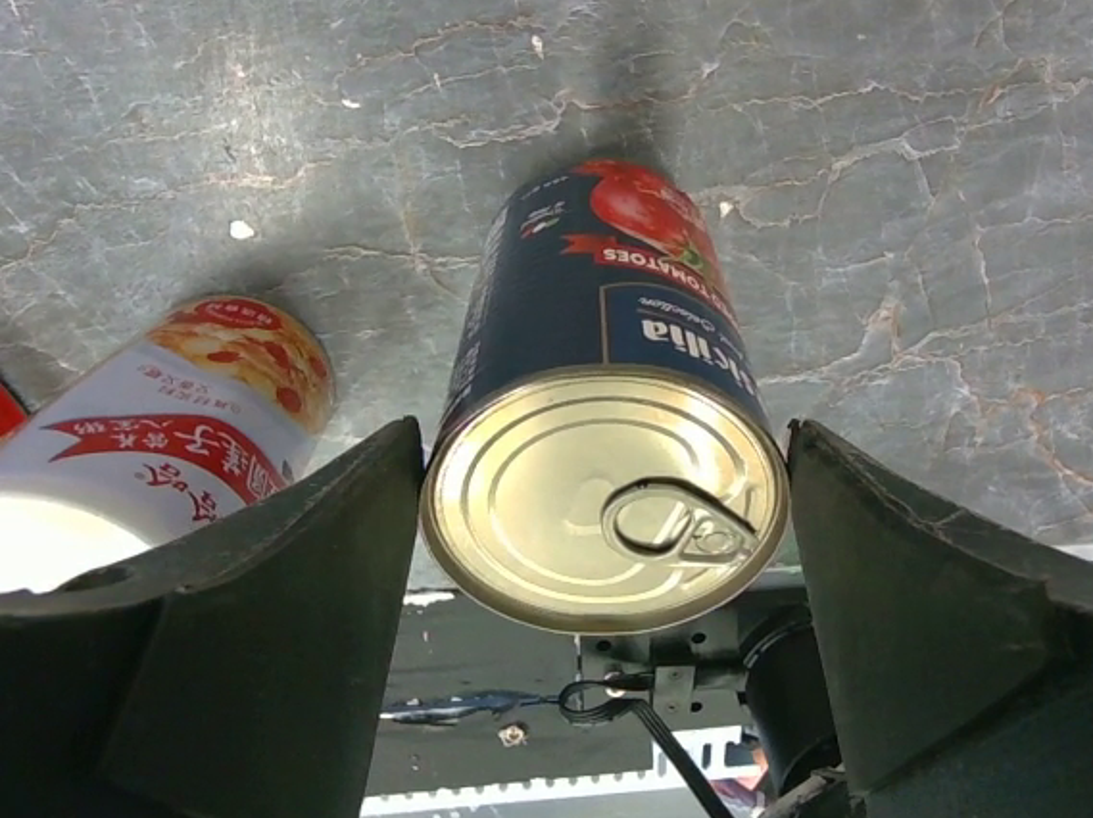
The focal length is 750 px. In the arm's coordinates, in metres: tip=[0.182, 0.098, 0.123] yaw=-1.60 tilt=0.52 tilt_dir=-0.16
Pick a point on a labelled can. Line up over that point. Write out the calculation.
Labelled can: at (607, 494)
Where the gripper would land: (605, 447)
Error right in the picture ≈ 0.000 m
Error up in the picture ≈ -0.004 m
Picture right, in the arm's axes = (cos(yaw), sin(yaw)) = (cos(-1.60), sin(-1.60)) = (-0.029, -1.000)
Picture up, in the arm's axes = (-sin(yaw), cos(yaw)) = (1.000, -0.029)
Move = error right · picture right + error up · picture up = 0.000 · (-0.029, -1.000) + (-0.004) · (1.000, -0.029) = (-0.004, 0.000) m
New position = tip + move = (0.182, 0.098) + (-0.004, 0.000) = (0.178, 0.098) m
Distance to move = √((-0.004)² + 0.000²) = 0.004 m
Lined up to begin with (within 0.02 m)? 0.004 < 0.02, so yes
